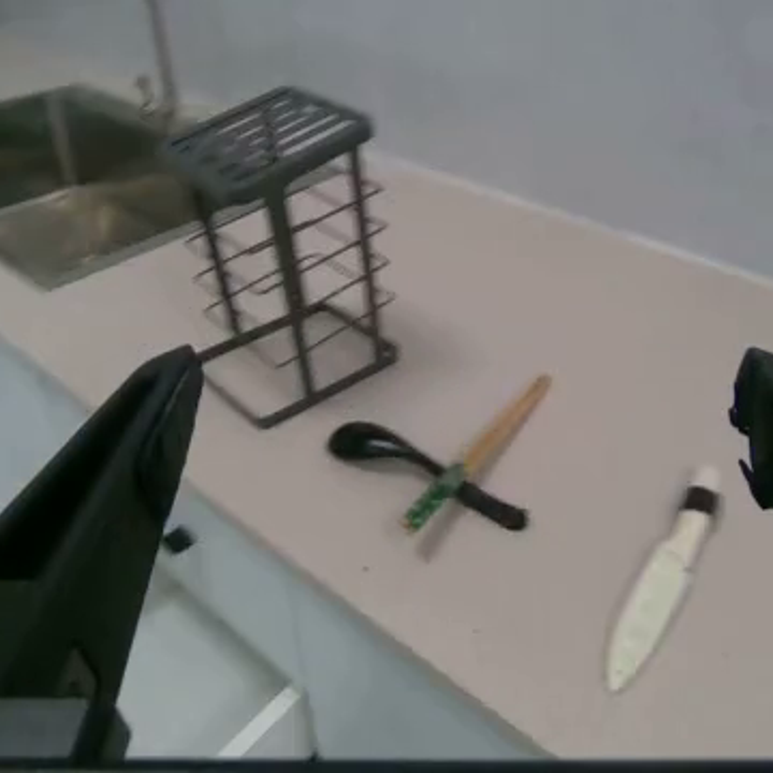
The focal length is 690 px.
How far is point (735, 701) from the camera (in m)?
0.393
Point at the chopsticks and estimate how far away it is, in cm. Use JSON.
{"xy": [479, 451], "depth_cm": 52.7}
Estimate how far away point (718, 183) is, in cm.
77.6
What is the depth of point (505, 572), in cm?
46.0
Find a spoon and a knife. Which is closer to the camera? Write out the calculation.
Spoon: at (368, 443), depth ≈ 52.2 cm
Knife: at (662, 582), depth ≈ 44.6 cm
Depths: 44.6 < 52.2
Closer to the camera: knife
